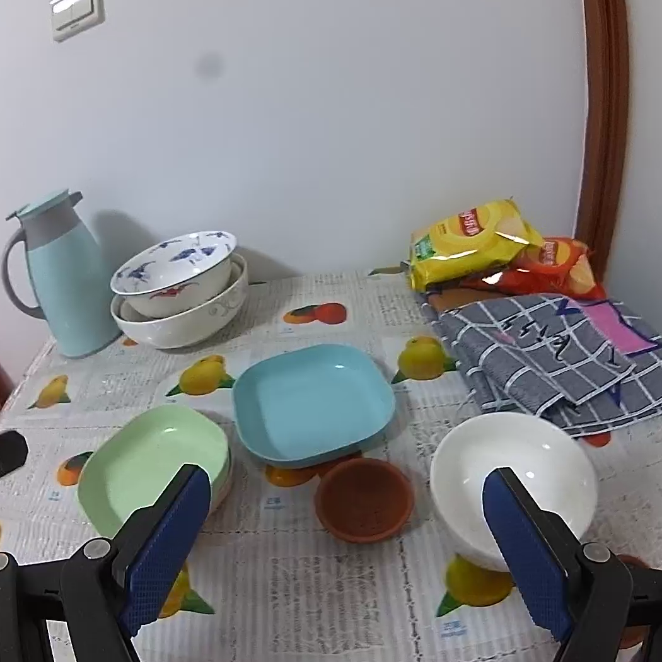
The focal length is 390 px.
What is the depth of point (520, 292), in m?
0.478
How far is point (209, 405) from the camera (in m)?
0.385
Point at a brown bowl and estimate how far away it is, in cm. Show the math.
Location: (364, 500)
Opposite edges: (314, 500), (414, 500)
Apparent size = 414 − 314 = 100 px
Real size ≈ 7.3 cm
Depth = focal length × real size ÷ apparent size = 390 × 7.3 ÷ 100 = 28.5 cm
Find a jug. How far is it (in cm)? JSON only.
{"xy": [65, 280], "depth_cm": 41.9}
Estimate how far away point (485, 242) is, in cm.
44.9
